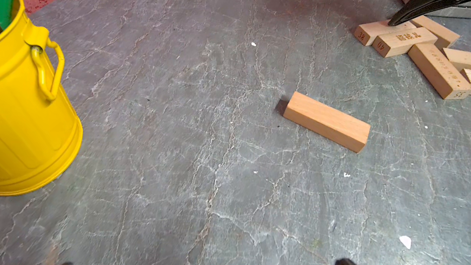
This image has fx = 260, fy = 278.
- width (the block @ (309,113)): 0.028 meters
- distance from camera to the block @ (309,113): 0.251 meters
